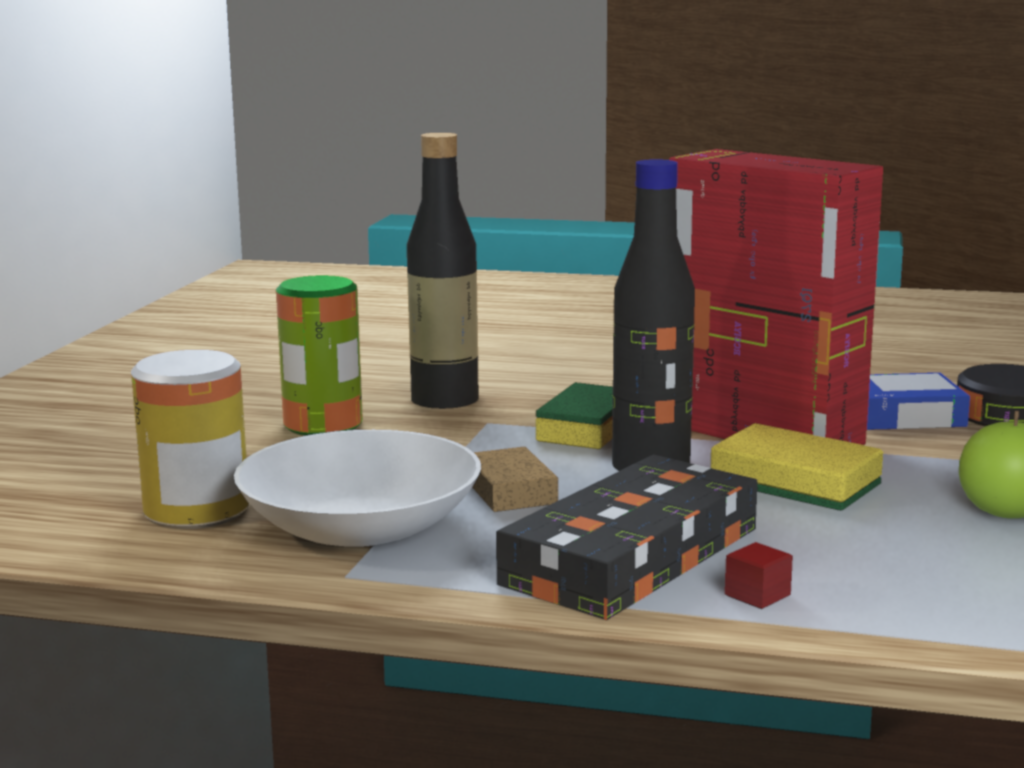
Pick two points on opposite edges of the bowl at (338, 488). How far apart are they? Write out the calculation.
Physical span ≈ 15.8 cm
Edge pixels: (239, 488), (470, 488)
Span in the image = 470 - 239 = 231 px
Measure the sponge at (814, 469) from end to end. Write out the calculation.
Physical span ≈ 12.5 cm
Edge pixels: (711, 449), (880, 483)
Span in the image = √((880 - 711)² + (483 - 449)²) = 172 px
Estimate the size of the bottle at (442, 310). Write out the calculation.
Physical span ≈ 23.4 cm
Edge pixels: (439, 133), (444, 408)
Span in the image = √((444 - 439)² + (408 - 133)²) = 275 px
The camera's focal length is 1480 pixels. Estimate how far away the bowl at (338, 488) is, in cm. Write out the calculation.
Distance = focal length × physical span / span in the image = 1480 × 15.8 / 231 = 101.2 cm
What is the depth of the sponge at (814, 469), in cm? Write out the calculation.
Distance = focal length × physical span / span in the image = 1480 × 12.5 / 172 = 107.6 cm
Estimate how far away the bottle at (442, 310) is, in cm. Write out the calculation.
Distance = focal length × physical span / span in the image = 1480 × 23.4 / 275 = 125.9 cm
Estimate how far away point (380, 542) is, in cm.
97.3
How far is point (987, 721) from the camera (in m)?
2.454
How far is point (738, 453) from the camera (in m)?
1.080
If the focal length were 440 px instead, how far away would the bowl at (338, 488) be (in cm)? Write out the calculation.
Distance = focal length × physical span / span in the image = 440 × 15.8 / 231 = 30.1 cm
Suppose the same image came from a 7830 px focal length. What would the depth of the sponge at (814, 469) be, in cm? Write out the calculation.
Distance = focal length × physical span / span in the image = 7830 × 12.5 / 172 = 569.0 cm
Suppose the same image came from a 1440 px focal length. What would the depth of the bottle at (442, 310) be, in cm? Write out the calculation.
Distance = focal length × physical span / span in the image = 1440 × 23.4 / 275 = 122.5 cm
